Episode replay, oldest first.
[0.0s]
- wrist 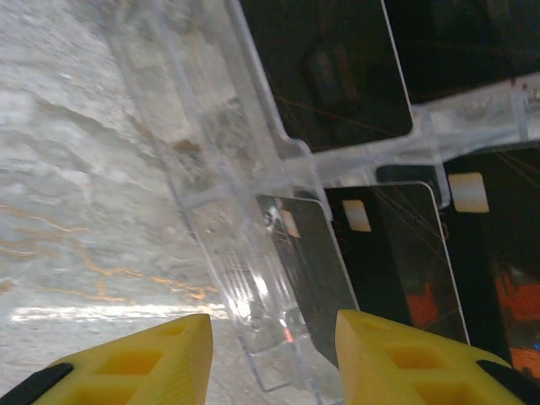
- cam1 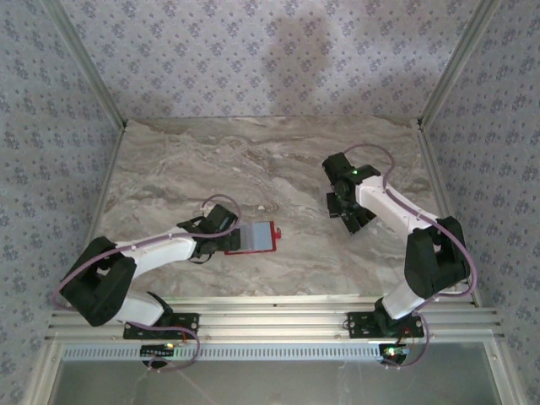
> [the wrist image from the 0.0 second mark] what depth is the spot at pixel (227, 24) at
15.3 centimetres
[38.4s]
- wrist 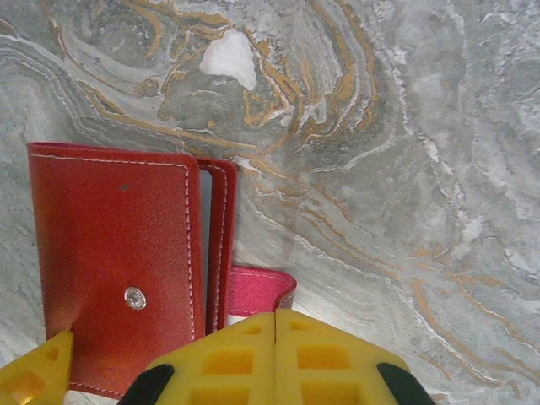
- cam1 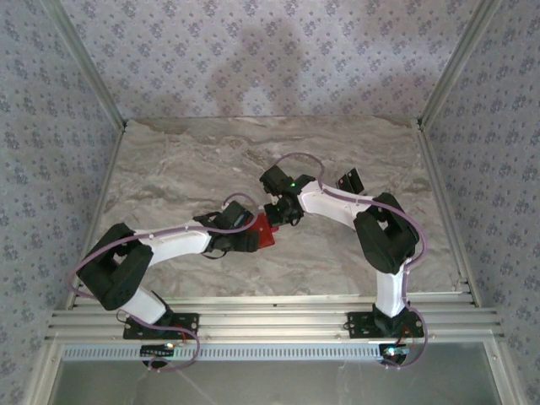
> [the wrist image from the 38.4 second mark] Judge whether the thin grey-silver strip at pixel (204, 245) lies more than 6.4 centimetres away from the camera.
Yes
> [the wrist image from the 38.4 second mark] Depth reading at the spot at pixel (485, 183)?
11.2 centimetres
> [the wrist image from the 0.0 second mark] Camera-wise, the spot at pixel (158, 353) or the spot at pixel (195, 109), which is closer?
The spot at pixel (158, 353)
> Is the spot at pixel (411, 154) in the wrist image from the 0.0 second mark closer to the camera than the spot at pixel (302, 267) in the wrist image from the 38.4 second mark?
Yes
